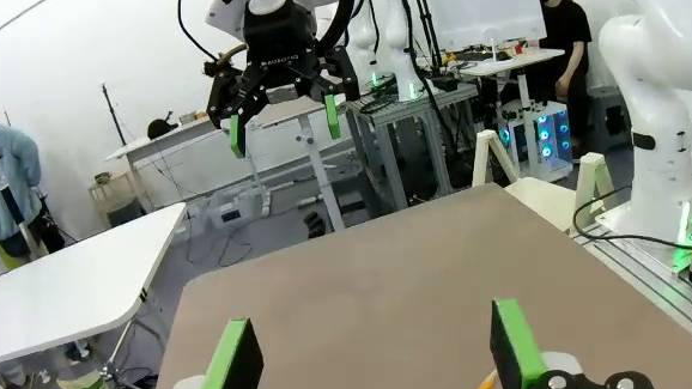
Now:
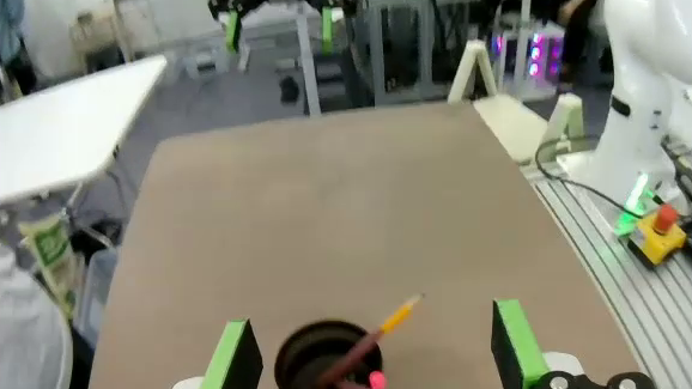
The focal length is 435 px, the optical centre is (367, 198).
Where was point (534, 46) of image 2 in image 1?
[541, 126]
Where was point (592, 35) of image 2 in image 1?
[593, 99]
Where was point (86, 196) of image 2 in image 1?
[128, 354]
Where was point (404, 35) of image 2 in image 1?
[414, 148]
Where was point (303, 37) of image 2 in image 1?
[318, 169]
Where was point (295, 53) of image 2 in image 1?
[314, 187]
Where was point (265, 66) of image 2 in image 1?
[287, 205]
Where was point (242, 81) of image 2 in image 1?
[268, 224]
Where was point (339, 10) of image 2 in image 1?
[341, 96]
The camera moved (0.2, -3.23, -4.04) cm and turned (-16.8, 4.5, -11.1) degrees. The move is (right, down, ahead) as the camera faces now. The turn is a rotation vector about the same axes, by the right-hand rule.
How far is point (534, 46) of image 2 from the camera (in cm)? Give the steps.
Match in image 1: (541, 126)
Lens distortion: too large to triangulate
Depth ≈ 251.2 cm
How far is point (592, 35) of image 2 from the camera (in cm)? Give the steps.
Match in image 1: (593, 99)
Lens distortion: too large to triangulate
Depth ≈ 265.9 cm
